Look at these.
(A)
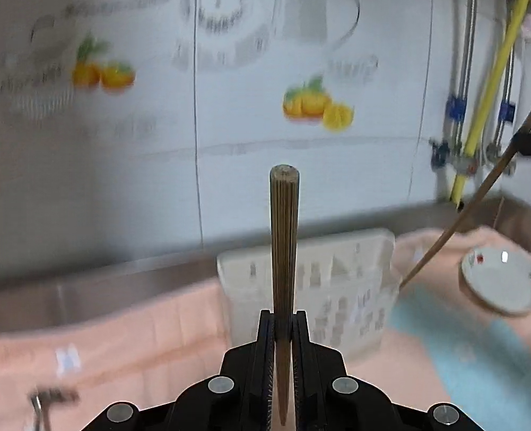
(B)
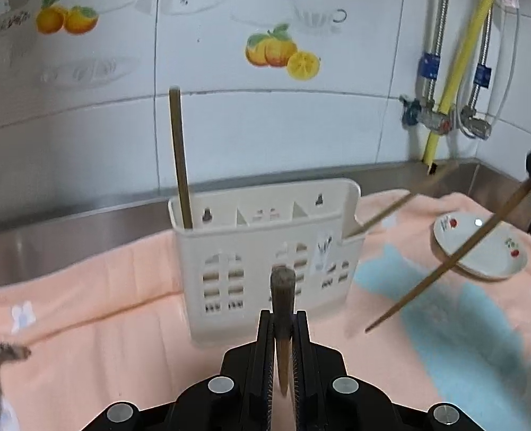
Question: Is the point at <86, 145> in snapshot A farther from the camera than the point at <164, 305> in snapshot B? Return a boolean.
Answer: False

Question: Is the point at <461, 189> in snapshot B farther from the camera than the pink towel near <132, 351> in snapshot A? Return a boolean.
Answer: True

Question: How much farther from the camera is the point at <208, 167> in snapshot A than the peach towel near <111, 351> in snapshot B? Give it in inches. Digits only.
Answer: 2.8

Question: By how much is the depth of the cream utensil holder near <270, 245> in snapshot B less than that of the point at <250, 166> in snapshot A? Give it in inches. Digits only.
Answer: 4.1

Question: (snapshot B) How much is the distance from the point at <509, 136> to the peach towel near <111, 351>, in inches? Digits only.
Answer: 30.7

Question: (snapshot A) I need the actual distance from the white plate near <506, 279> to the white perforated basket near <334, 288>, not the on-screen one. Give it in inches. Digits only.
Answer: 16.9

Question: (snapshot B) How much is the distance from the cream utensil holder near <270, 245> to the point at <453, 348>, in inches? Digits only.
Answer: 10.1

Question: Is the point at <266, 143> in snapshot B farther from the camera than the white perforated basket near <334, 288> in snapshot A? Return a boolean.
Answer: True

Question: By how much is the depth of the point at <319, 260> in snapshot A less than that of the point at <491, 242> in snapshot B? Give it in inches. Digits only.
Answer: 5.4

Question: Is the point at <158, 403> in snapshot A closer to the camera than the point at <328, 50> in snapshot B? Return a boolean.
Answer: True

